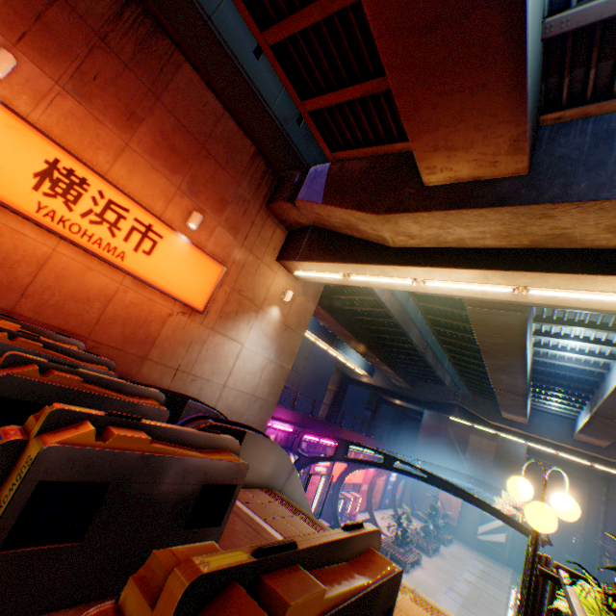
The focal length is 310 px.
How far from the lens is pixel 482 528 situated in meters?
35.1

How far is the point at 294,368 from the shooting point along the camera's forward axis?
5278 centimetres

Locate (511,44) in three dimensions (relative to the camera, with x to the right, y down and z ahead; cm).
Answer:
(299, -387, 453)

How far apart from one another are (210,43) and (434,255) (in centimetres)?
868

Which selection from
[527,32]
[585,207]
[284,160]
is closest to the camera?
[527,32]

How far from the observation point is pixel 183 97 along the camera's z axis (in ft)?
27.2

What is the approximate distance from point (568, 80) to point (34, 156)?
34.4 ft

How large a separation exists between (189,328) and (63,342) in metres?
3.19

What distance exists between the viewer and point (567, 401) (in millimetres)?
23062

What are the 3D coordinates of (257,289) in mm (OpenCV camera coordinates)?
(-1835, -682, 11188)

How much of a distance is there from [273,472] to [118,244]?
20.7 ft

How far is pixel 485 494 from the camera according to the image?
1928 centimetres

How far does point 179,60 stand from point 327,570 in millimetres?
10779

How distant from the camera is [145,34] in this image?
7414 mm

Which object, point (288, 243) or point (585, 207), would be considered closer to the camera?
point (585, 207)

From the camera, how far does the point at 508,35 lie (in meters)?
4.44

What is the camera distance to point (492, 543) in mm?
34188

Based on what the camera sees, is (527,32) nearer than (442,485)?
Yes

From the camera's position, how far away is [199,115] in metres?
8.70

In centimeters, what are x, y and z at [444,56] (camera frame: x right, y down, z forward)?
(220, -406, 497)

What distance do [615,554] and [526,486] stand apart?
1881 inches

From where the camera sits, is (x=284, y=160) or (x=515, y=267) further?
(x=284, y=160)

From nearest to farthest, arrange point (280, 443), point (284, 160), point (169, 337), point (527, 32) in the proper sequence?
point (527, 32) < point (169, 337) < point (284, 160) < point (280, 443)
